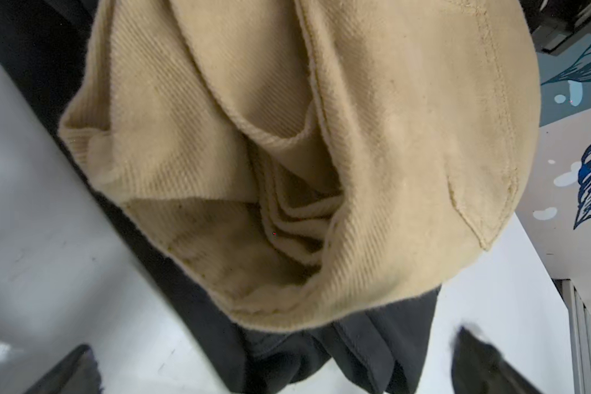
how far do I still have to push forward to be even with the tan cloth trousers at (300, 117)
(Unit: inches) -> 1.8
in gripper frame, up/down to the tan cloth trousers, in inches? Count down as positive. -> -1.7
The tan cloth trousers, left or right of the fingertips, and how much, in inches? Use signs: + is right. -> 0.3
